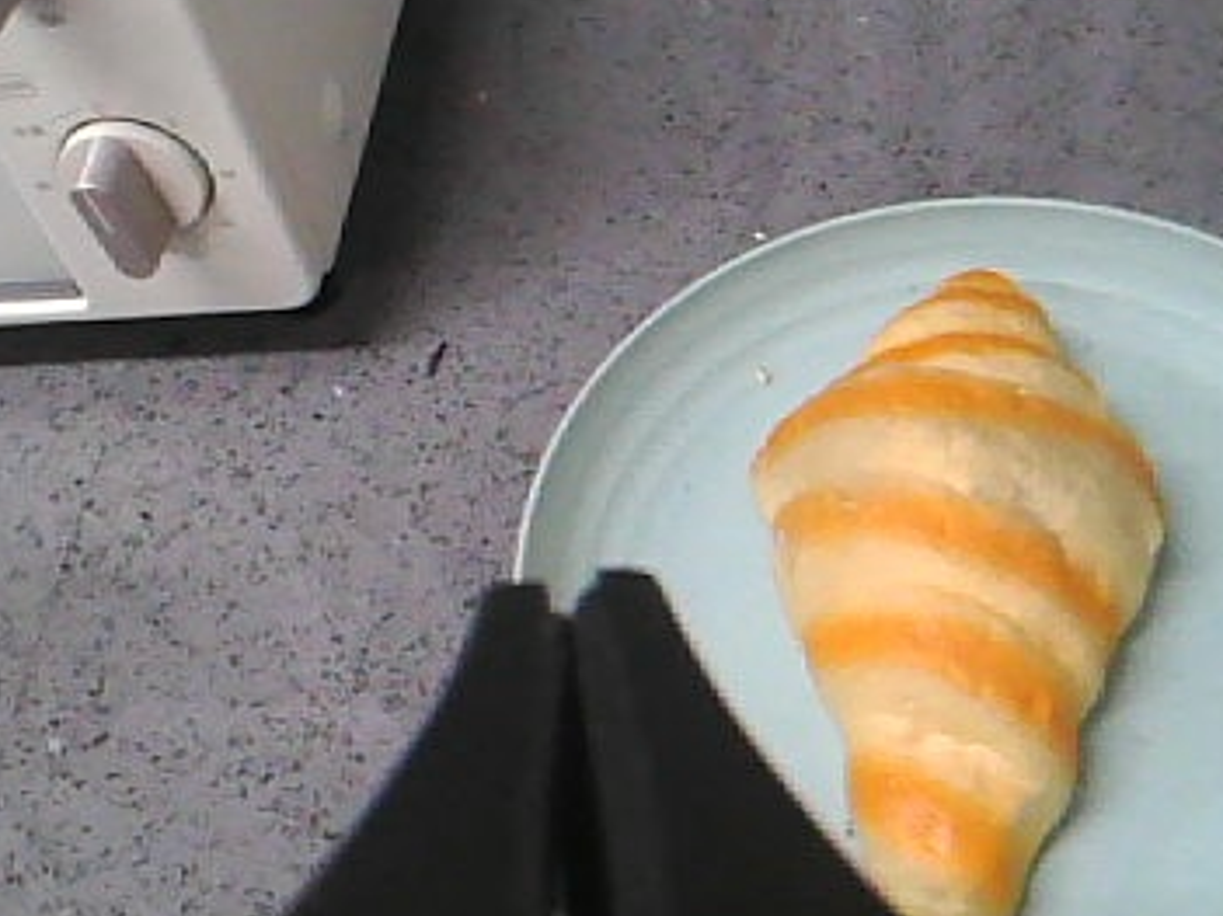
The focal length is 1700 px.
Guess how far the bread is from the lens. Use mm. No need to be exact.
337 mm.
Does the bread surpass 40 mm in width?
Yes.
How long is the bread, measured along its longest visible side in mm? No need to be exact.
113 mm.
